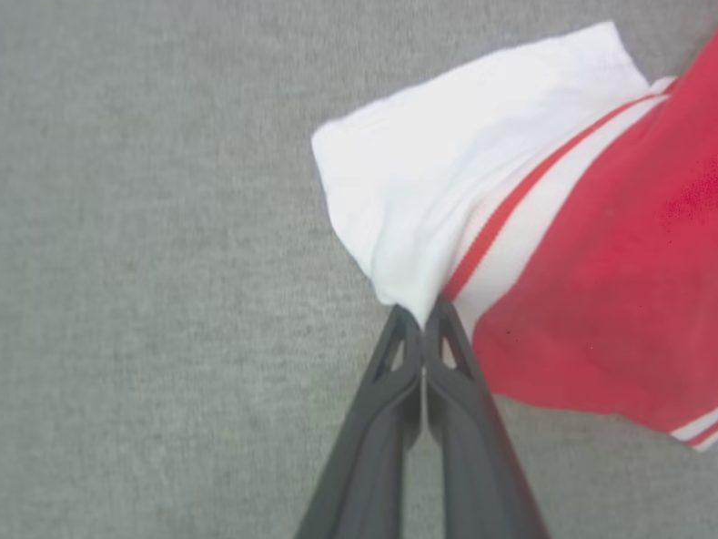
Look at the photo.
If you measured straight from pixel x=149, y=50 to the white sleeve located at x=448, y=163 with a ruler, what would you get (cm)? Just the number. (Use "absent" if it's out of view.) 13.7
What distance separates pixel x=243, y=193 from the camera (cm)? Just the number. 17.1
